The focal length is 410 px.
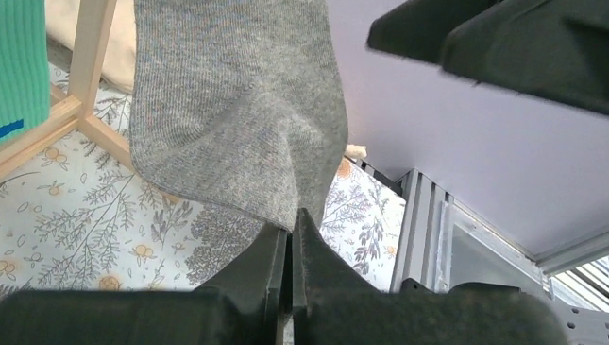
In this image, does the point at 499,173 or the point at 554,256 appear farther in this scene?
the point at 554,256

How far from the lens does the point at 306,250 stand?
99 millimetres

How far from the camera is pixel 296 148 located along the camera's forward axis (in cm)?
13.0

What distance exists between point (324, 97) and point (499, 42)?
0.057 m

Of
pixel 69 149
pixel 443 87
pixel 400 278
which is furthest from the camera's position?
pixel 443 87

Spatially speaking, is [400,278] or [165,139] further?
[400,278]

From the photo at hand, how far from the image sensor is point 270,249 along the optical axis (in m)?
0.100

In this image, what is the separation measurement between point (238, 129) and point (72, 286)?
295 mm

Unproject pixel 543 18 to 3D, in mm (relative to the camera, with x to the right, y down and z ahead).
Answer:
(67, -44, 114)

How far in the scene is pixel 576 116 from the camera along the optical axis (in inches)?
22.05

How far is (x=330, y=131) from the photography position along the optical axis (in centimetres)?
14.0

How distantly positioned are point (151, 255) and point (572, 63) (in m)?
0.370

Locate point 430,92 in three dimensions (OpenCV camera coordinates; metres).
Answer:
(0.185, -0.119, 0.597)

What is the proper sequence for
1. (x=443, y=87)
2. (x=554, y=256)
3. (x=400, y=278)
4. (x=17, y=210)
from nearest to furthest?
(x=17, y=210)
(x=400, y=278)
(x=443, y=87)
(x=554, y=256)

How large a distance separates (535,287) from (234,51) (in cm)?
72.6

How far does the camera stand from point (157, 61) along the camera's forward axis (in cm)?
13.9

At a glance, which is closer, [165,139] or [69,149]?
[165,139]

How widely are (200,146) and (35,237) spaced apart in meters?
0.297

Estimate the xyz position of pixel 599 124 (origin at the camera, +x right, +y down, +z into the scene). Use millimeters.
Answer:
(406, -67, 558)

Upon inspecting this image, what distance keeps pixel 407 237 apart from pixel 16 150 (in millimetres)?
482

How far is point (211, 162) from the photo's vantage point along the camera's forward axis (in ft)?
0.423

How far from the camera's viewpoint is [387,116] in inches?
25.37

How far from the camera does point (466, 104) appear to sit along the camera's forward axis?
23.34 inches
